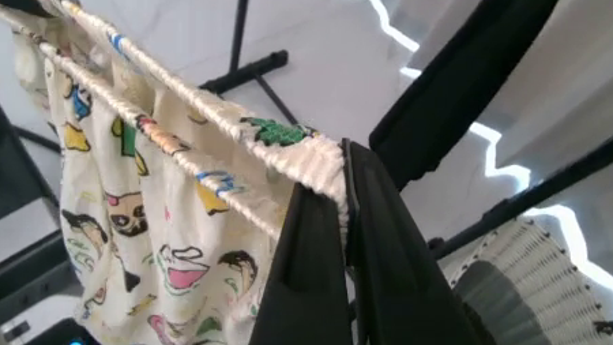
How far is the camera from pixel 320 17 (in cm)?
147.0

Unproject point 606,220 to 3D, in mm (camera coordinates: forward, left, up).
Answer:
(1155, -791, -125)

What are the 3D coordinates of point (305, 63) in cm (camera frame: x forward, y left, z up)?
(137.9, 0.2, 34.3)

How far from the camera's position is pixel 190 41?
1307 millimetres

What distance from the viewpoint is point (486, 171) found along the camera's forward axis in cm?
133.0

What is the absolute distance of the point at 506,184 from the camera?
4.335 ft

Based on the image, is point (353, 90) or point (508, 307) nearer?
point (508, 307)

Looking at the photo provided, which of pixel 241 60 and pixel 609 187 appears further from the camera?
pixel 241 60

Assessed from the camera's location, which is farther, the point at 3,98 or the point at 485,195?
the point at 485,195

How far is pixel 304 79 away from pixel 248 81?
6.86 inches

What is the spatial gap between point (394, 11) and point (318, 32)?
0.25m

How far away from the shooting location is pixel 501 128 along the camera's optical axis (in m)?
1.28

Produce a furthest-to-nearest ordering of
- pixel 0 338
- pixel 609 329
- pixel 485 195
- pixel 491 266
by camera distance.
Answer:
pixel 485 195 > pixel 491 266 > pixel 609 329 > pixel 0 338

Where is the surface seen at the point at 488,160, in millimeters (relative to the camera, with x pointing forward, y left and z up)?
(1347, -556, 38)

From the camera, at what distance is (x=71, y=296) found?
0.53 m

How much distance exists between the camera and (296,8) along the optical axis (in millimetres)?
1461

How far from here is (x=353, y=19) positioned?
4.895ft

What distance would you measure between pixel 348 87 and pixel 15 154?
0.99 metres

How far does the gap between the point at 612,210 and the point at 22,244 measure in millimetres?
1287

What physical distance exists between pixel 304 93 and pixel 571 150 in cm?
74.3

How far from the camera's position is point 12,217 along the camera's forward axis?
53.5cm

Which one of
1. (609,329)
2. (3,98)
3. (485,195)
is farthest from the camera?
(485,195)

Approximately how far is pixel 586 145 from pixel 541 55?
0.833 ft
